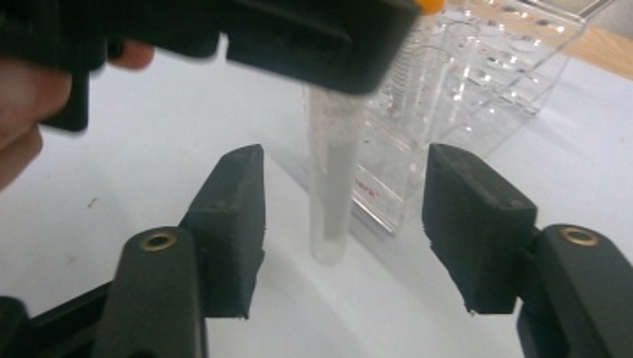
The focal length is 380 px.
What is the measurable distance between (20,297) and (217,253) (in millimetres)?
197

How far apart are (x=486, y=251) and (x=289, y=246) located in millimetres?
152

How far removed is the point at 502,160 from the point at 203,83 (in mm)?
238

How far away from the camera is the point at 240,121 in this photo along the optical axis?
28.8cm

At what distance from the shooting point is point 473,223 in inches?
3.23

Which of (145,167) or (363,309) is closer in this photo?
(363,309)

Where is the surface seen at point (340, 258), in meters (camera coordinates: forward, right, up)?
(0.214, 0.013, -0.045)

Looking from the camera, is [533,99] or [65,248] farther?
[533,99]

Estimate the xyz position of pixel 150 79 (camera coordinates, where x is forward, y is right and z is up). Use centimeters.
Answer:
(32.5, -14.1, 8.5)

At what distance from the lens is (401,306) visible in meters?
0.196

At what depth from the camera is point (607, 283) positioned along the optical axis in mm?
60

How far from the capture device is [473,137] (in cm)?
25.4

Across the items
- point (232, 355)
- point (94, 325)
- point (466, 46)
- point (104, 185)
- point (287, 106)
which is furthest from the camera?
point (287, 106)

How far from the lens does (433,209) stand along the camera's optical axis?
0.099 meters

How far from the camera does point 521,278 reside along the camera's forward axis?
0.258ft

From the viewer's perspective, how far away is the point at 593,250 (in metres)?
0.068

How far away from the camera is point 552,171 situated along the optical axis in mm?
246

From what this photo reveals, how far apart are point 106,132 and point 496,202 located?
0.941 feet

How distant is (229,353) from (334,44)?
0.160 m

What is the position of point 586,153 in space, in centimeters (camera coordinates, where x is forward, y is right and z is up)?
(25.5, 18.2, 1.7)

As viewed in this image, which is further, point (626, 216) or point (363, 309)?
point (626, 216)

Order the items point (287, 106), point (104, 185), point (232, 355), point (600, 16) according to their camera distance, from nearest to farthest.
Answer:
point (232, 355) < point (104, 185) < point (287, 106) < point (600, 16)

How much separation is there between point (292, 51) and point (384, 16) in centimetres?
2.0
